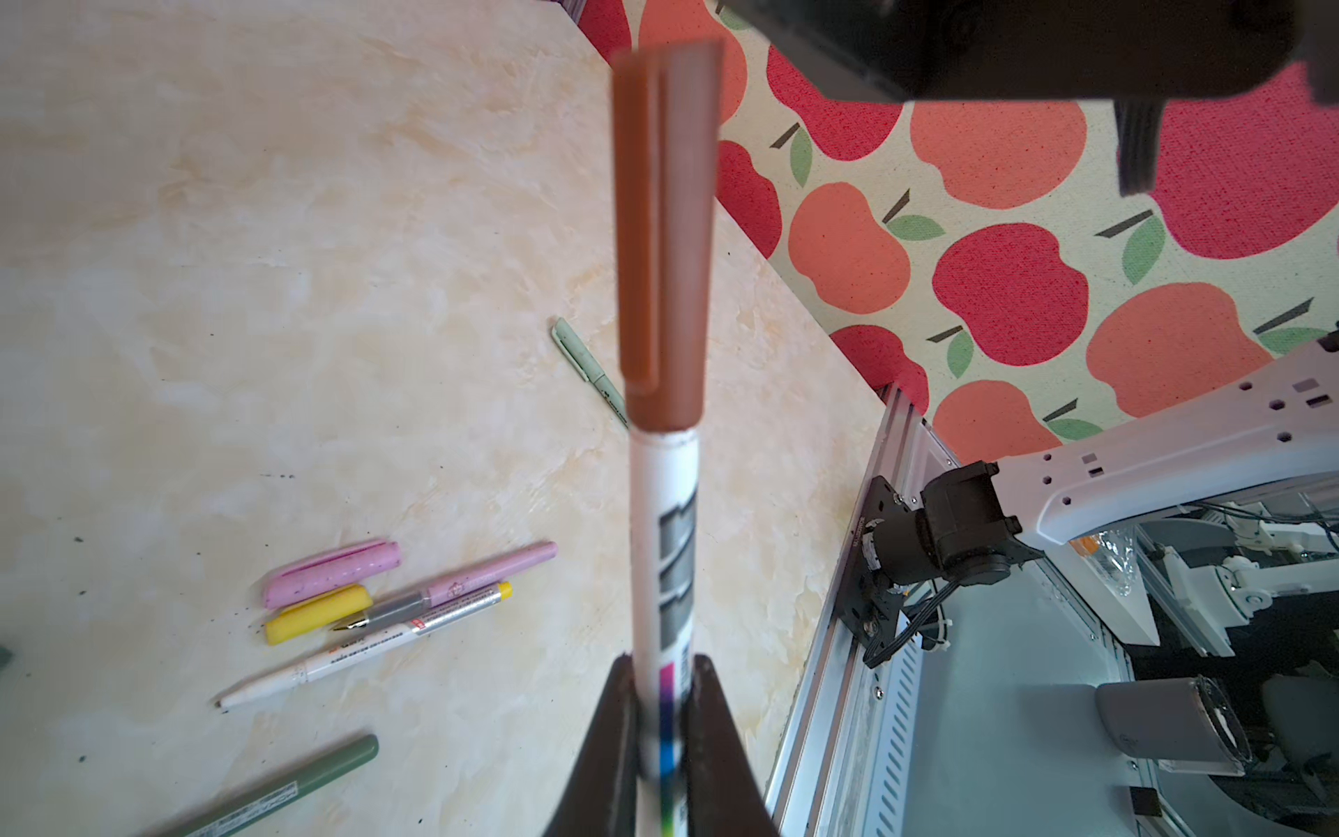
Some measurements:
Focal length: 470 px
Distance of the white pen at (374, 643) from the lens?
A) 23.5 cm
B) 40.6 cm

A

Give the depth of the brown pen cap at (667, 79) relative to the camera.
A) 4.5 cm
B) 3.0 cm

A

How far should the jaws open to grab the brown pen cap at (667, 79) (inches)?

0.4 in

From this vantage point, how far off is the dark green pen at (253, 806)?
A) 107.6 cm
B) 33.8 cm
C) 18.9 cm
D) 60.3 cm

C

